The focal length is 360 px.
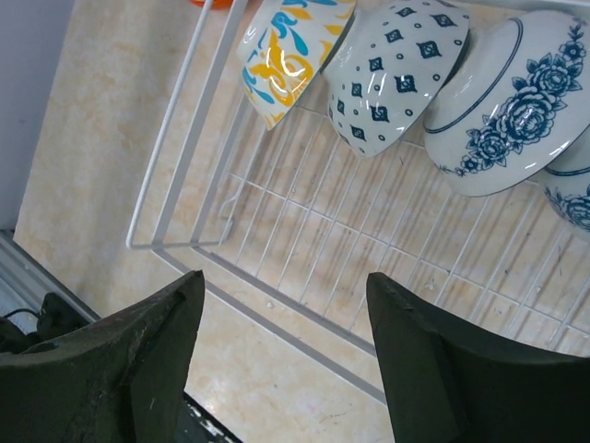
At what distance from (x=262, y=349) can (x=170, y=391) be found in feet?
1.039

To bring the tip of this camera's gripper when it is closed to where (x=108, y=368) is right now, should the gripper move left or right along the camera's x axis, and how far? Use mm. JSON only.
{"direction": "left", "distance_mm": 33}

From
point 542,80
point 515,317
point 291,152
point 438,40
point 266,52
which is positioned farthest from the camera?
point 291,152

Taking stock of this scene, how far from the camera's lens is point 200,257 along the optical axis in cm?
44.8

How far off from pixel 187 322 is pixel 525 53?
0.202 m

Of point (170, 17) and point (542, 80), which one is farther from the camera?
point (170, 17)

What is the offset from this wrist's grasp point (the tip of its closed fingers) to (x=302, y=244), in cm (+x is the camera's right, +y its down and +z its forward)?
(1.2, 0.1, 23.7)

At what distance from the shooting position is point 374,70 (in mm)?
214

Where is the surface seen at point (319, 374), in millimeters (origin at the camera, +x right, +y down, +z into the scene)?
(26, 156, 376)

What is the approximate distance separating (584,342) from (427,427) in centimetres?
27.8

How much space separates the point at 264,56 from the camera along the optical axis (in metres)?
0.251

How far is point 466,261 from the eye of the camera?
1.036 ft

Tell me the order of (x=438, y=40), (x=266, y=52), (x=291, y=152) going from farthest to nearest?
(x=291, y=152), (x=266, y=52), (x=438, y=40)

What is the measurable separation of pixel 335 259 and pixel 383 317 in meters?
0.249

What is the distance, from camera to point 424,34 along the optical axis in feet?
0.673

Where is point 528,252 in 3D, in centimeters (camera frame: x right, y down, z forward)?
(19.3, 2.3, 29.5)

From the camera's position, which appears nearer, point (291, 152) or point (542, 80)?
point (542, 80)

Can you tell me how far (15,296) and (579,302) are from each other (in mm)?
799

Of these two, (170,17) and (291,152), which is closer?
(291,152)

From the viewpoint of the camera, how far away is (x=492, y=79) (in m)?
0.187

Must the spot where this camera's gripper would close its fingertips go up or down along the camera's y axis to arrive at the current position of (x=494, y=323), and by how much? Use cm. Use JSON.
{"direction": "down", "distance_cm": 6.4}

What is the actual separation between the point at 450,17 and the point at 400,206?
16.8cm

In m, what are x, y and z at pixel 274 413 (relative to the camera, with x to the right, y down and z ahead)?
(-0.023, 0.210, 0.400)

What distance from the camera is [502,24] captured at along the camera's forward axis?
19.8 cm

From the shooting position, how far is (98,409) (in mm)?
66

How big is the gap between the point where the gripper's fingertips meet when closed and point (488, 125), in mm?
135

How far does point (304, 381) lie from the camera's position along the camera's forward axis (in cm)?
38.4
